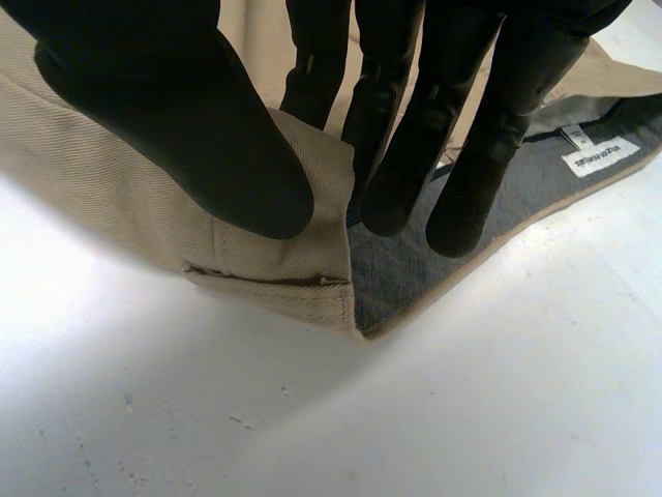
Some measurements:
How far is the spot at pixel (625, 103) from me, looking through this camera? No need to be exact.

305 mm

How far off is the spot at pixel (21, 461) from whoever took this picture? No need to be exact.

102 mm

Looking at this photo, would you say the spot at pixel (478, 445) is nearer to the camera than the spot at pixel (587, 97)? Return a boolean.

true

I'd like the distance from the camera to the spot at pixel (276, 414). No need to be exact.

124 mm

